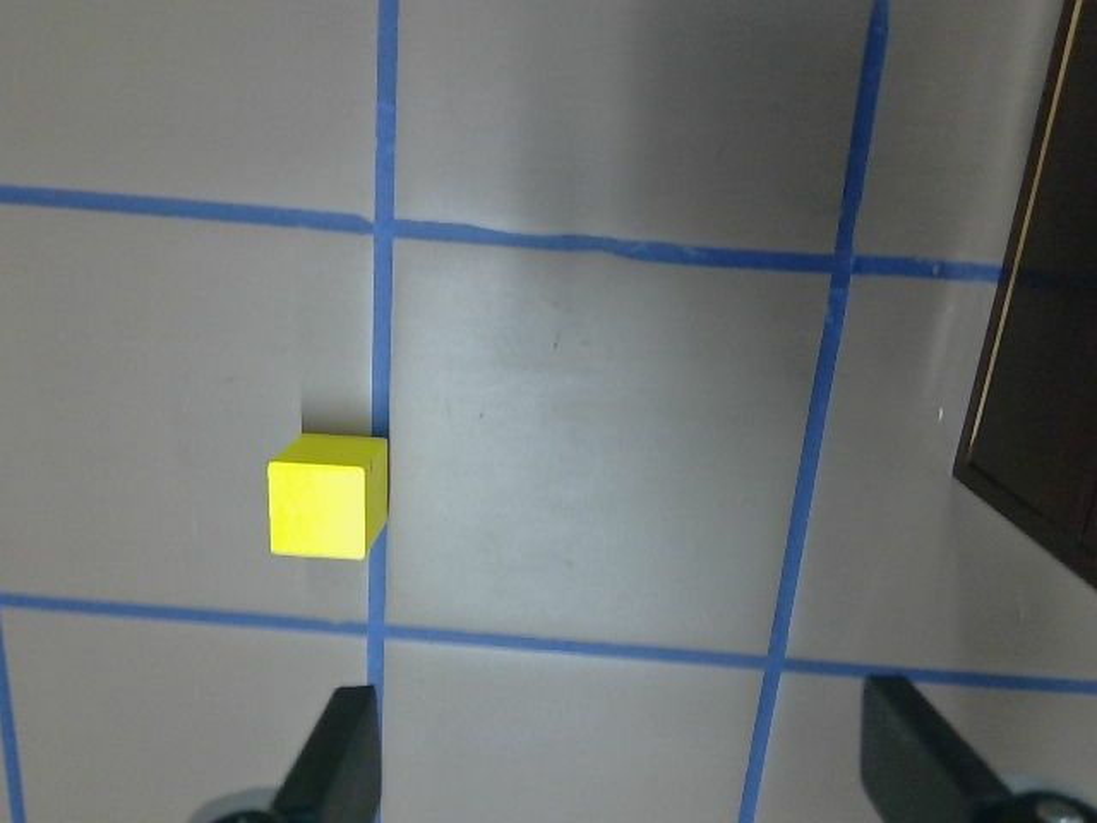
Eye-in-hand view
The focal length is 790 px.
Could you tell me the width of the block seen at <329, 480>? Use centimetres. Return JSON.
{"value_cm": 6}
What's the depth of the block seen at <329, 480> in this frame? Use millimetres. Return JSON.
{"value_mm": 404}
